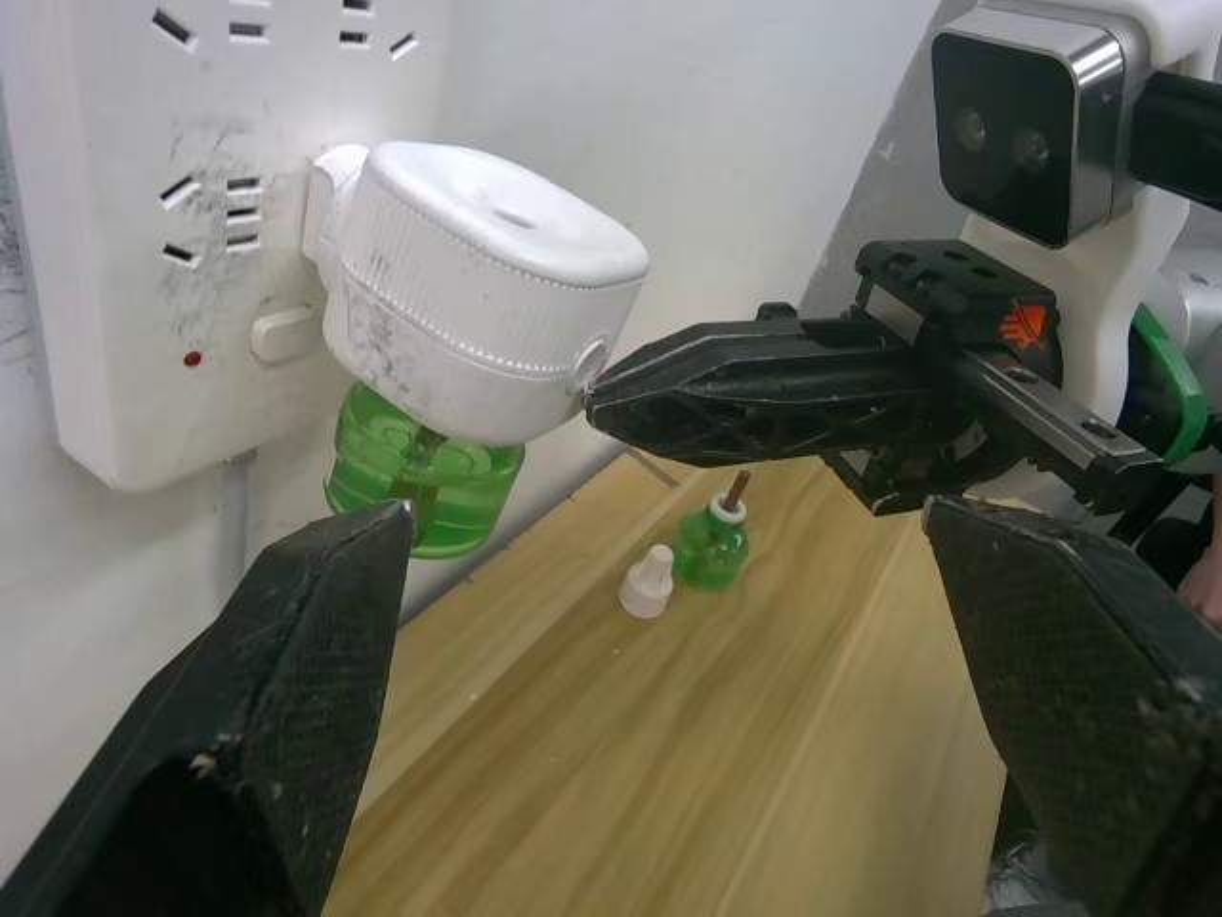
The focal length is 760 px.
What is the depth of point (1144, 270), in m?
0.158
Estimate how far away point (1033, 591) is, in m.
0.079
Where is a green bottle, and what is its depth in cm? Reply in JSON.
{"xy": [379, 438], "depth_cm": 15.1}
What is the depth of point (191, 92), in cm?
12.7
